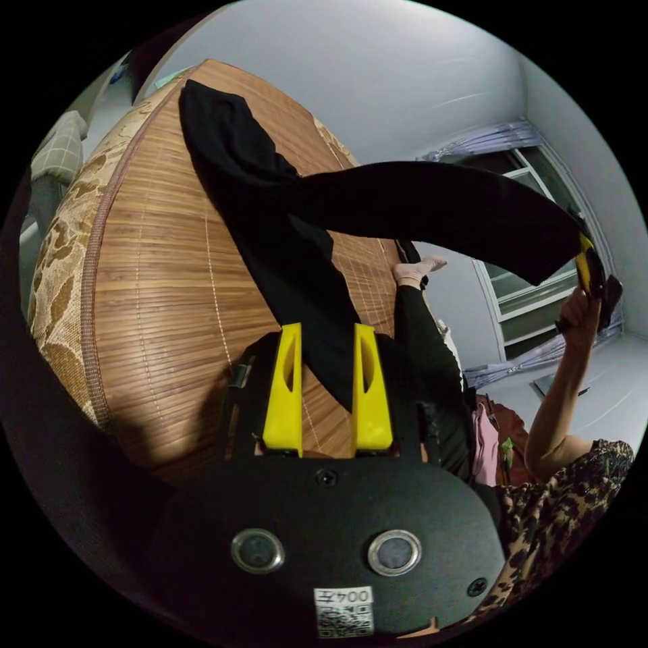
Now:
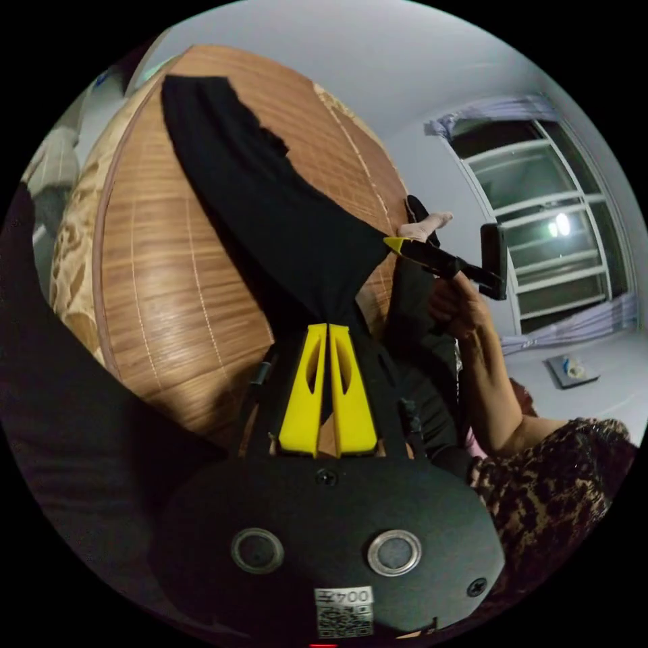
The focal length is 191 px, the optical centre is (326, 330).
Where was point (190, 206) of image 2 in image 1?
[208, 228]
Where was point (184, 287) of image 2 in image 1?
[202, 327]
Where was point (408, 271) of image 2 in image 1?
[408, 309]
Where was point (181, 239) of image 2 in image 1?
[198, 266]
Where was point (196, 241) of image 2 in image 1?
[216, 271]
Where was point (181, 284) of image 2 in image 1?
[199, 323]
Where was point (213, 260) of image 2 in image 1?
[235, 296]
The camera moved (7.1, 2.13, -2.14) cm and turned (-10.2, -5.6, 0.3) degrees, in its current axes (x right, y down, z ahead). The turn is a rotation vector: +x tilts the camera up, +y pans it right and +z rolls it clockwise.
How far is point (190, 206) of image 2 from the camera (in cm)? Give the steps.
In image 1: (208, 228)
Lens distortion: too large to triangulate
Estimated depth ≈ 20.2 cm
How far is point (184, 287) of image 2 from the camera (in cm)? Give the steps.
In image 1: (202, 327)
Lens distortion: too large to triangulate
Estimated depth ≈ 19.8 cm
